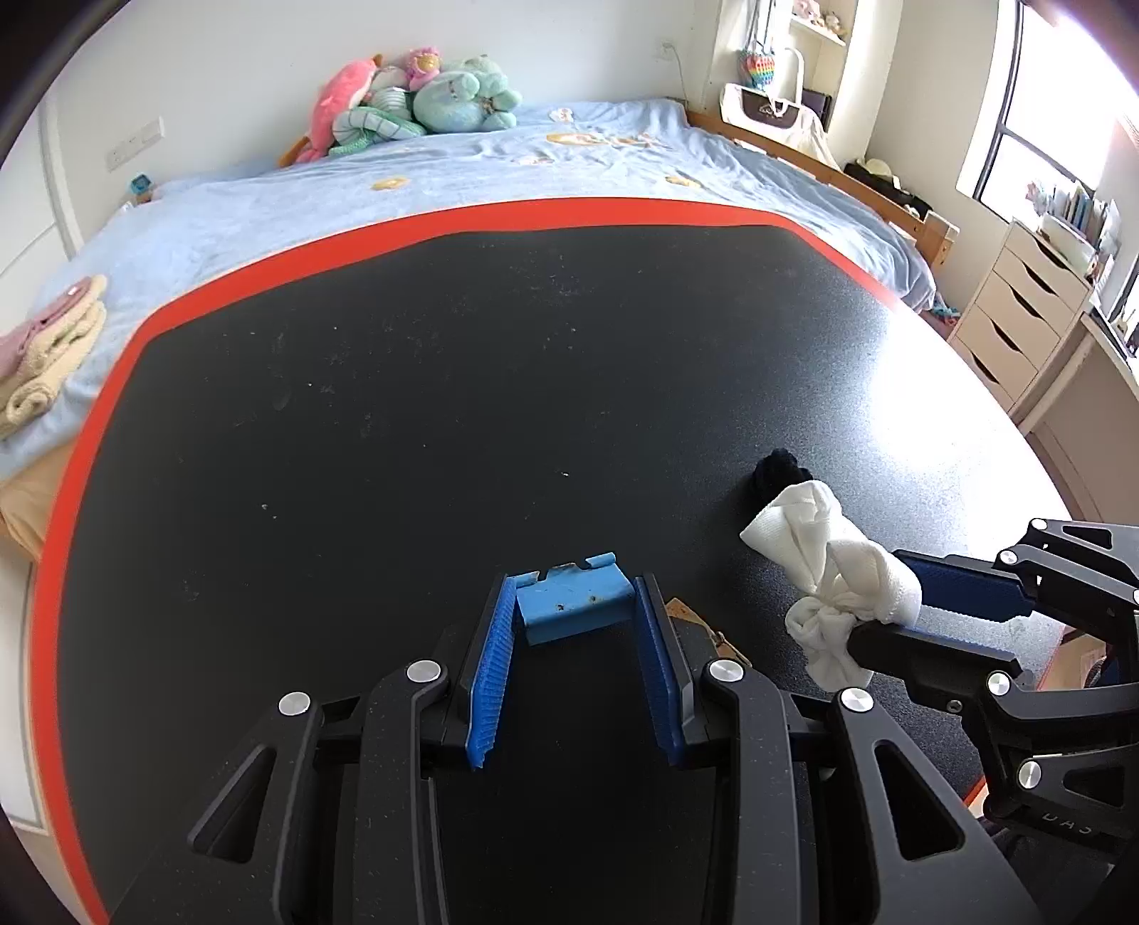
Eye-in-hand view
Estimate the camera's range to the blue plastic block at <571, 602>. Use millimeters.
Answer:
I'd say 114 mm.
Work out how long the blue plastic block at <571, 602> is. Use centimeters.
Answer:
I make the blue plastic block at <571, 602> about 3.1 cm.
